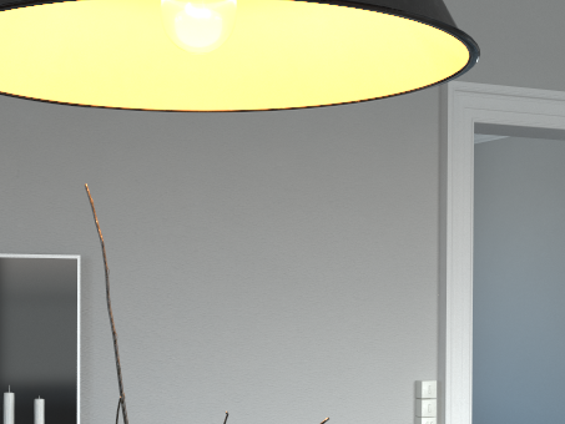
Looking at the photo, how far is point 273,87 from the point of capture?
125 centimetres

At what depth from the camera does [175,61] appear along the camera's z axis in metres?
1.24

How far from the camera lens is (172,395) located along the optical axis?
3.41m

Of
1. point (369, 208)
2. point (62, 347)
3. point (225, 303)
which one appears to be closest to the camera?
point (62, 347)

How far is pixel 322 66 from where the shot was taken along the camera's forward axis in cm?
121

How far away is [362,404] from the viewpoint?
3.72 m

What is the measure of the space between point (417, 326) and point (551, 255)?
4398mm

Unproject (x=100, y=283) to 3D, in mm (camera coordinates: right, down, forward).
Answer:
(-553, 217, 3332)

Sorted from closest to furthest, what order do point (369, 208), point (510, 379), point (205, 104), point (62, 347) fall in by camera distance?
point (205, 104) → point (62, 347) → point (369, 208) → point (510, 379)

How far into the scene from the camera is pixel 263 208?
3.60 m

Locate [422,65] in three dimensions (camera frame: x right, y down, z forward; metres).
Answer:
(0.14, -0.14, 1.12)

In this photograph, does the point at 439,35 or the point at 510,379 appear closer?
the point at 439,35

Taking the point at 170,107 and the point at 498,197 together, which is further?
the point at 498,197

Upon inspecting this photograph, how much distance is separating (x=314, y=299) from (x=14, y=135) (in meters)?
1.11

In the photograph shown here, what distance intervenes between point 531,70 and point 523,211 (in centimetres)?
430

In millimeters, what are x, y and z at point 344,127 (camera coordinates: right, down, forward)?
(206, -278, 3754)

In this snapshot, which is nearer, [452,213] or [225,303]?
[225,303]

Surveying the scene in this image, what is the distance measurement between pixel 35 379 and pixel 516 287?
5689 millimetres

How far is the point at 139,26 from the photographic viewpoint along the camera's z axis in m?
1.21

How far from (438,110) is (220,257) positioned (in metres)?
0.98

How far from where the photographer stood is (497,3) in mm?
4068

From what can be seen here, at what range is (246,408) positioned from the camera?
3522mm

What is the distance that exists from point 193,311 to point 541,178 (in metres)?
5.16
